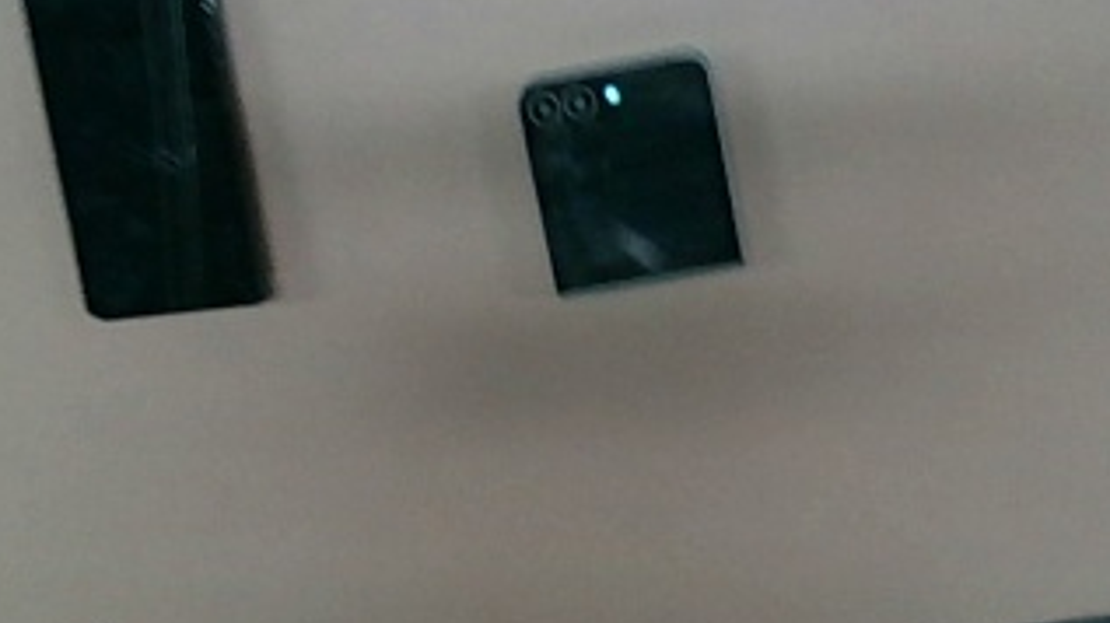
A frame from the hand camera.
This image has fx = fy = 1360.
grip width for the flip phone ... 7.1 centimetres
distance between the flip phone at (632, 180) and the slab at (145, 106) ... 18.3 centimetres
